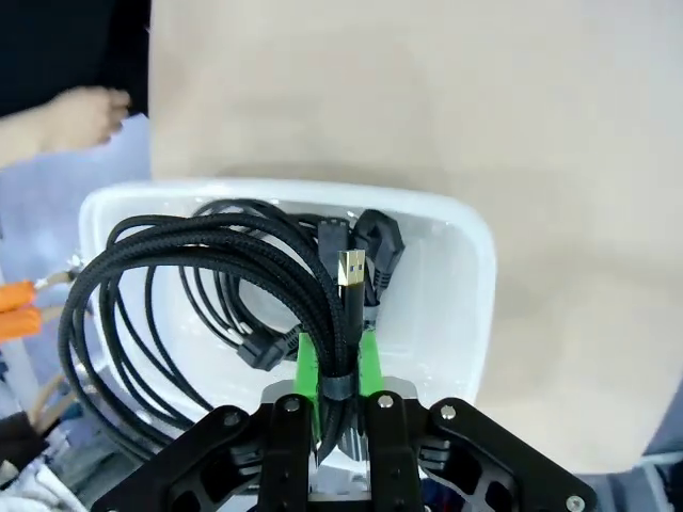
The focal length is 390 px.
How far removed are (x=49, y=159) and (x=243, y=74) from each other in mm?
2043

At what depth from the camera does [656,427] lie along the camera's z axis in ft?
1.009

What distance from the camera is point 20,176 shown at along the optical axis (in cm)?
177.1

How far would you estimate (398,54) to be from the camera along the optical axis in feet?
0.925

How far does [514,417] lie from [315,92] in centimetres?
37.1

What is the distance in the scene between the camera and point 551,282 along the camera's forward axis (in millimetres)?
303

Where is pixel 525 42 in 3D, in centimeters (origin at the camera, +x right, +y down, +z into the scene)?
(14.7, -17.5, 24.8)

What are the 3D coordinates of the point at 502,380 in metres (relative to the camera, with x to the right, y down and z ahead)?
(0.158, 0.115, 0.345)

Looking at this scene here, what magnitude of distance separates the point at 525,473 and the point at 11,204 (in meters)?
2.903

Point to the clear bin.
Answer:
[475, 257]

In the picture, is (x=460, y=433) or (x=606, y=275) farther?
(x=606, y=275)

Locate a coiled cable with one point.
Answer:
(183, 262)

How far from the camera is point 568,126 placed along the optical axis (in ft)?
0.853

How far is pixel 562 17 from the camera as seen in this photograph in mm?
230

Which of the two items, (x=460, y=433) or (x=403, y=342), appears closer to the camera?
(x=460, y=433)

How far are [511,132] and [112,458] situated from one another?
96.16 inches

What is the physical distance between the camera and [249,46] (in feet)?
1.025

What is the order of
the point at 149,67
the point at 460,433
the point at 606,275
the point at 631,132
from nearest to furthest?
the point at 460,433 → the point at 631,132 → the point at 606,275 → the point at 149,67

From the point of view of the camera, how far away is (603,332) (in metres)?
0.301
